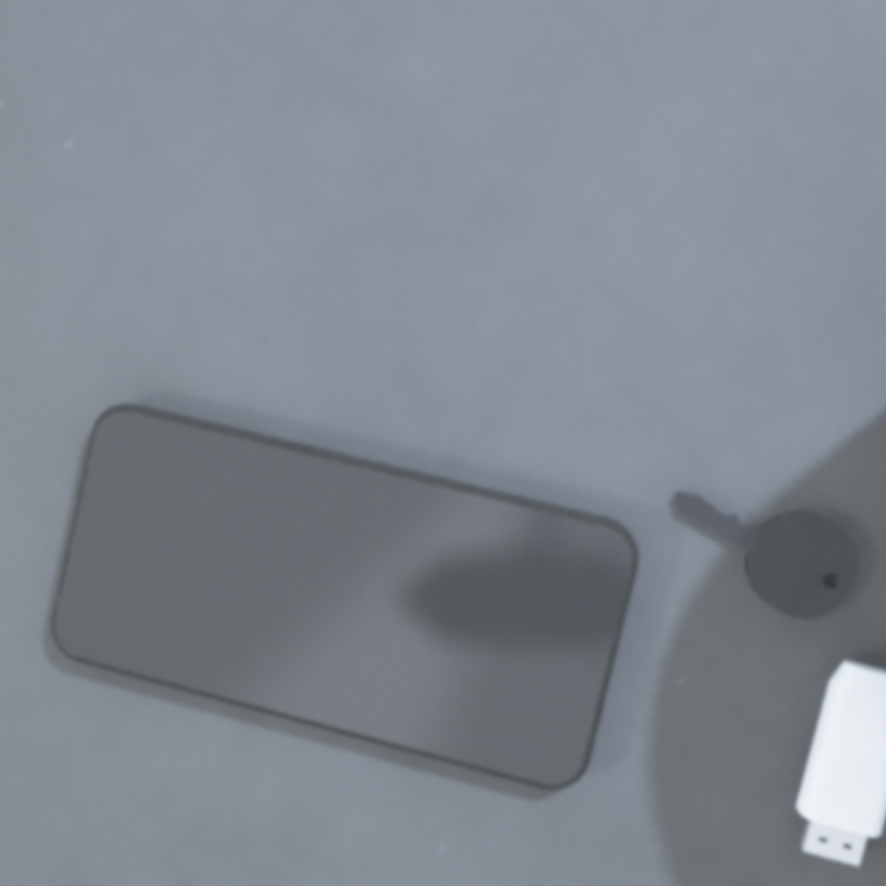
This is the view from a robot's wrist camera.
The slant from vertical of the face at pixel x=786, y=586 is 90 degrees.
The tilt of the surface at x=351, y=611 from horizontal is 0 degrees.
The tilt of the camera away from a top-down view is 5 degrees.
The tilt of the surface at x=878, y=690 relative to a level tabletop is 8 degrees.
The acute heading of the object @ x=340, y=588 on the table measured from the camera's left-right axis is 13 degrees.
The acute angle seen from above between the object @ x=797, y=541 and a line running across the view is 30 degrees.
